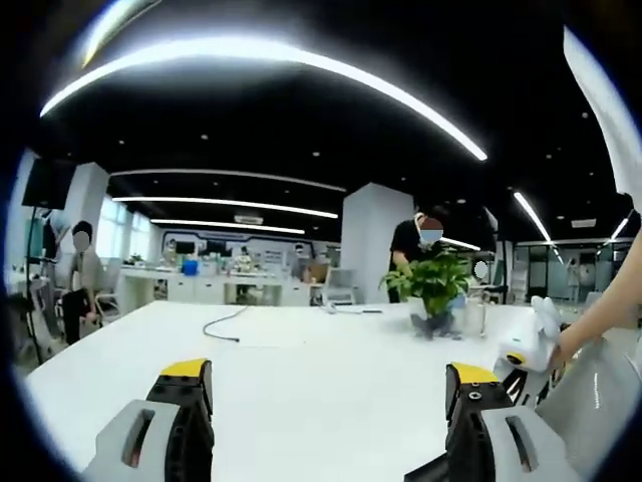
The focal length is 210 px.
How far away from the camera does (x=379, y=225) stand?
10.997ft

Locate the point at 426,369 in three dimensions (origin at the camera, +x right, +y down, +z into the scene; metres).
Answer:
(0.228, 0.263, 0.428)

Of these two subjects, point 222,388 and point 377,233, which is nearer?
point 222,388

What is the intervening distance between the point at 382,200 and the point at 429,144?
1.373 meters

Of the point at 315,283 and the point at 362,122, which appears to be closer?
the point at 362,122

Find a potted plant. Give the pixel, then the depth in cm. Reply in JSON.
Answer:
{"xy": [433, 286], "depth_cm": 74.0}

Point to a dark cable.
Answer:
[205, 328]

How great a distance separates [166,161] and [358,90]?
3138mm

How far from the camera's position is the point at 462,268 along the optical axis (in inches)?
28.16

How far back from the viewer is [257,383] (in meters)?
0.351

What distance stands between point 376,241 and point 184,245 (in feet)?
14.310

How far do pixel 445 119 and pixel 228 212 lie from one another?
4.896m

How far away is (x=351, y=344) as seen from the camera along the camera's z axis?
2.031 ft

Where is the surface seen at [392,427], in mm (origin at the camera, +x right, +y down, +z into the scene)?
(90, 250, 235)

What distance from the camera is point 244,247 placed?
4.723 metres

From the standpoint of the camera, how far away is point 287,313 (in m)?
1.001

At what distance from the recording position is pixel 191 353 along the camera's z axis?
406 millimetres

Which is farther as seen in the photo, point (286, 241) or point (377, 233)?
point (286, 241)

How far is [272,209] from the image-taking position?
5112 millimetres

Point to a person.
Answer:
[415, 241]
